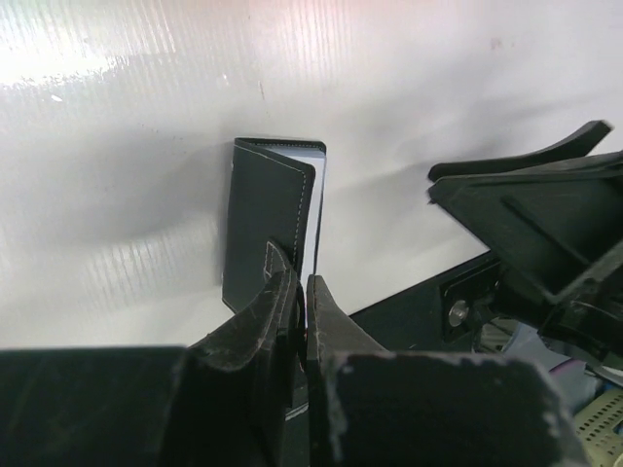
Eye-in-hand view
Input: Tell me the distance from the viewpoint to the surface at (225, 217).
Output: 25.0cm.
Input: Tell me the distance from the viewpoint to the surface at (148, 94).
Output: 21.1cm.
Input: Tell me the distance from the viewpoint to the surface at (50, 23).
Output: 18.4cm.
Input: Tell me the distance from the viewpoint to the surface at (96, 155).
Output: 20.6cm.
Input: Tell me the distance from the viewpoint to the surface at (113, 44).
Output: 19.8cm.
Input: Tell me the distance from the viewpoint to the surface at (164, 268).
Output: 23.9cm.
